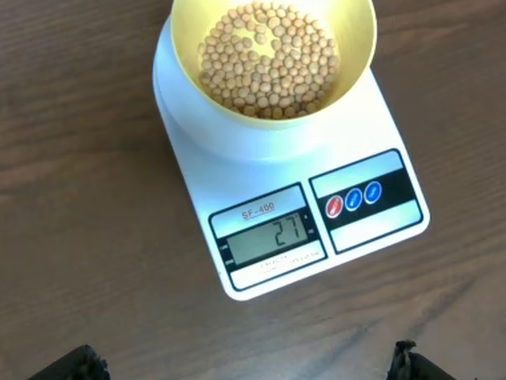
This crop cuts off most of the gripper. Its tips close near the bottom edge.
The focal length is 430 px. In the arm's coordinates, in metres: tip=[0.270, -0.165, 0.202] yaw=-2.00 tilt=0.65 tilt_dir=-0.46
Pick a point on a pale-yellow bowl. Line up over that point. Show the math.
Pale-yellow bowl: at (341, 10)
Spot straight below the gripper: (241, 331)
Gap right in the picture ~ 0.061 m
Gap up in the picture ~ 0.202 m
Picture right, in the arm's axes = (cos(yaw), sin(yaw)) = (cos(-2.00), sin(-2.00)) = (-0.416, -0.909)
Picture up, in the arm's axes = (-sin(yaw), cos(yaw)) = (0.909, -0.416)
Move = gap right * picture right + gap up * picture up = 0.061 * (-0.416, -0.909) + 0.202 * (0.909, -0.416) = (0.158, -0.139) m
Target = tip + move = (0.270, -0.165) + (0.158, -0.139) = (0.428, -0.304) m
Distance to move = sqrt(0.158**2 + (-0.139)**2) = 0.210 m
Lined up before moving (within 0.02 m)? 0.210 >= 0.02, so no
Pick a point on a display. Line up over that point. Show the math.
Display: at (272, 236)
Spot straight below the gripper: (241, 331)
Gap right in the picture ~ 0.020 m
Gap up in the picture ~ 0.064 m
Picture right, in the arm's axes = (cos(yaw), sin(yaw)) = (cos(-2.00), sin(-2.00)) = (-0.416, -0.909)
Picture up, in the arm's axes = (-sin(yaw), cos(yaw)) = (0.909, -0.416)
Move = gap right * picture right + gap up * picture up = 0.020 * (-0.416, -0.909) + 0.064 * (0.909, -0.416) = (0.050, -0.045) m
Target = tip + move = (0.270, -0.165) + (0.050, -0.045) = (0.320, -0.210) m
Distance to move = sqrt(0.050**2 + (-0.045)**2) = 0.067 m
Lined up before moving (within 0.02 m)? 0.067 >= 0.02, so no
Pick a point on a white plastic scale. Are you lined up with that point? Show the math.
White plastic scale: at (305, 191)
Spot straight below the gripper: (241, 331)
Gap right in the picture ~ 0.043 m
Gap up in the picture ~ 0.094 m
Picture right, in the arm's axes = (cos(yaw), sin(yaw)) = (cos(-2.00), sin(-2.00)) = (-0.416, -0.909)
Picture up, in the arm's axes = (-sin(yaw), cos(yaw)) = (0.909, -0.416)
Move = gap right * picture right + gap up * picture up = 0.043 * (-0.416, -0.909) + 0.094 * (0.909, -0.416) = (0.068, -0.078) m
Target = tip + move = (0.270, -0.165) + (0.068, -0.078) = (0.338, -0.243) m
Distance to move = sqrt(0.068**2 + (-0.078)**2) = 0.103 m
Lined up (within 0.02 m)? 0.103 >= 0.02, so no
